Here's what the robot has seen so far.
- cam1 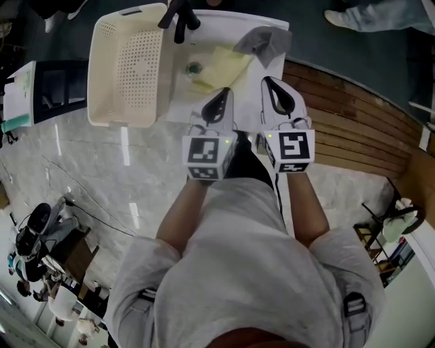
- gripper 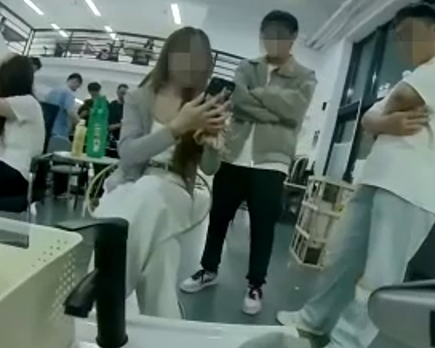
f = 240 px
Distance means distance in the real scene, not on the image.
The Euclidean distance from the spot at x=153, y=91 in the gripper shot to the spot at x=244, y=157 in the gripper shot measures 55.5 cm.
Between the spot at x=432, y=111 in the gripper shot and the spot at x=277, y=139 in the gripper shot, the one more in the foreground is the spot at x=432, y=111 in the gripper shot.
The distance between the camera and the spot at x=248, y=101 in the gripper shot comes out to 120.7 cm.
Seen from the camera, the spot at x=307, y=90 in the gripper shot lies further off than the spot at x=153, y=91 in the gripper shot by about 23.3 cm.
